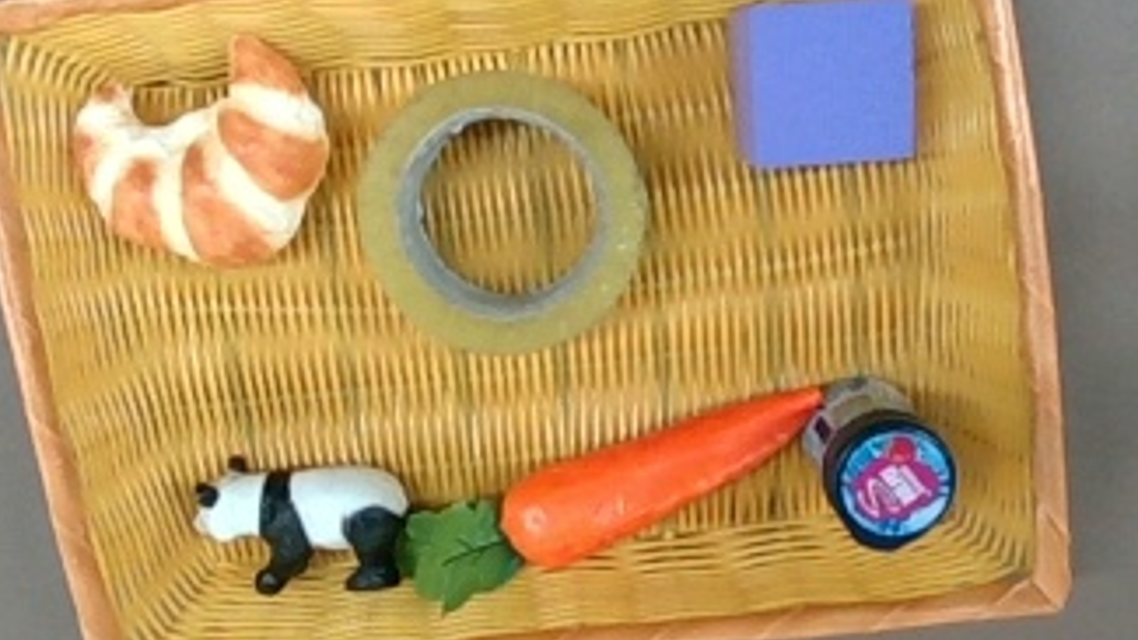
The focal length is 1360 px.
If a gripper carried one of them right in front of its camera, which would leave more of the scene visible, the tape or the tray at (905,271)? The tape
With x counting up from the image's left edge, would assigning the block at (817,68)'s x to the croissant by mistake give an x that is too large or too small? Too large
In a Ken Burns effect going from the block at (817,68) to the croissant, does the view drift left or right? Left
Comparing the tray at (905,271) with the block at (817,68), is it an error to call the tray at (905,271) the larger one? No
